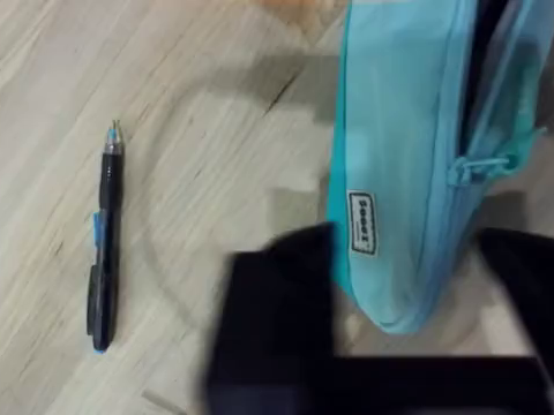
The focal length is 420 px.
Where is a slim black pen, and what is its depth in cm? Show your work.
Location: (105, 247)
Edge pixels: (98, 352), (114, 122)
Size in the image = √((114 - 98)² + (352 - 122)²) = 231 px
True size ≈ 14.7 cm
Depth = focal length × true size / size in the image = 420 × 14.7 / 231 = 26.7 cm
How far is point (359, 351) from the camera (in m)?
0.275
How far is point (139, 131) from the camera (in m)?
0.261
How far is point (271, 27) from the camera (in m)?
0.250
